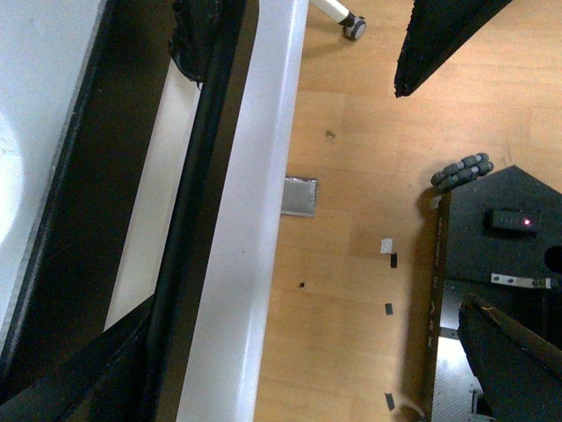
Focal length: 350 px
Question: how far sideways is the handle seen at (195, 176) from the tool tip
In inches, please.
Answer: The side offset from the fingertips to the handle seen at (195, 176) works out to 1.1 in left.

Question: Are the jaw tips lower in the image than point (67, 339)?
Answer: No.

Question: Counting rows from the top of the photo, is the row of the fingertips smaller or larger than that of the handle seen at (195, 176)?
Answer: The row number is larger for the fingertips.

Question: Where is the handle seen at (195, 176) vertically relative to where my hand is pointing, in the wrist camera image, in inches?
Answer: In tool coordinates, the vertical delta from the gripper's pointing axis to the handle seen at (195, 176) is 1.4 in up.

